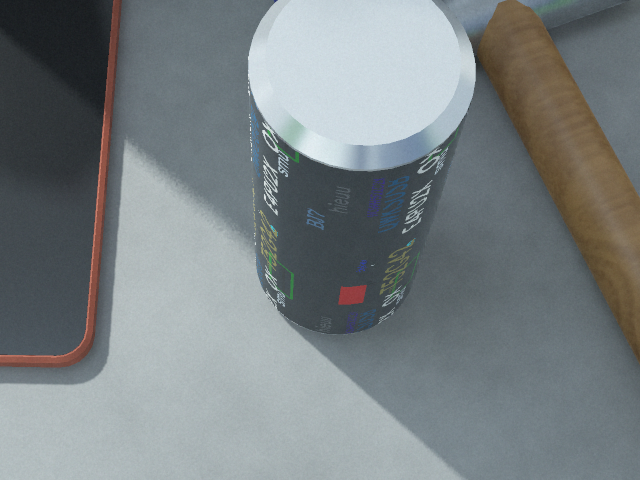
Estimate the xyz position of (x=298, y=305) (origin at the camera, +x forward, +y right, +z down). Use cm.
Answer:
(36.9, -0.7, 2.0)

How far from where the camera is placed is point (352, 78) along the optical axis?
27.4cm

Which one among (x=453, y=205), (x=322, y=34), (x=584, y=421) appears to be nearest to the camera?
(x=322, y=34)

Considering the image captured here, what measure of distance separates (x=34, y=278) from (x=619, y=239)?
0.19 m

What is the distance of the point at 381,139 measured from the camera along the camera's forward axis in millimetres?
269

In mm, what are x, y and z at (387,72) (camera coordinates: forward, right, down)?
(275, 15, -38)

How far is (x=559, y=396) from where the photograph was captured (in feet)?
1.27

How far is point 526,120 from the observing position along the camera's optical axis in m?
0.40

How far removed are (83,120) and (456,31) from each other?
16.9 cm

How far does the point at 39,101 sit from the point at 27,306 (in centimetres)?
7.3

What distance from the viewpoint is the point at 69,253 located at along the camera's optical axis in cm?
39.0

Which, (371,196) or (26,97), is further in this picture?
(26,97)

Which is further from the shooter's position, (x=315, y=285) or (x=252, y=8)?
(x=252, y=8)

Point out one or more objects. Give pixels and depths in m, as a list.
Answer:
- can (351, 151): 0.269 m

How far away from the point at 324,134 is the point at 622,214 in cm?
14.9

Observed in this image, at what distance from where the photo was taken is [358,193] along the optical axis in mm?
282

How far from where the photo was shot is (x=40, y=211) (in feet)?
1.29

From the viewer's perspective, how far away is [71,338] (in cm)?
37.9
